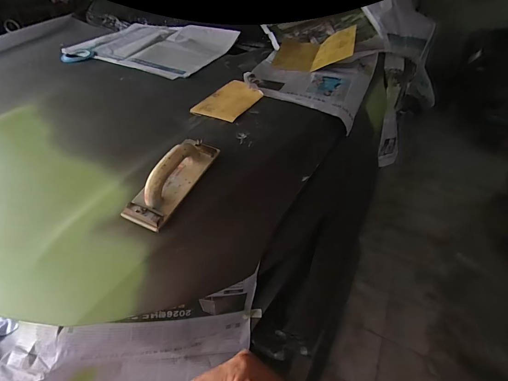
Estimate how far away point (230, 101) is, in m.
0.865
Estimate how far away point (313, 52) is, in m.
1.100
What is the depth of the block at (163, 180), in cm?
59.7
